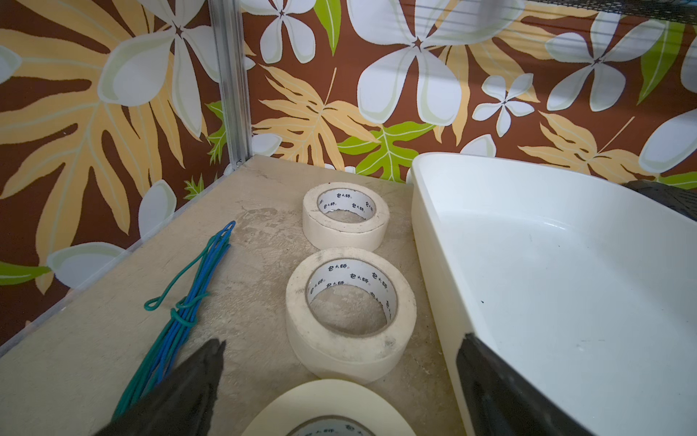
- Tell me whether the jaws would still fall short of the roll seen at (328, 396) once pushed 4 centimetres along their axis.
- no
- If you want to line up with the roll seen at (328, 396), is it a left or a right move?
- Pretty sure it's left.
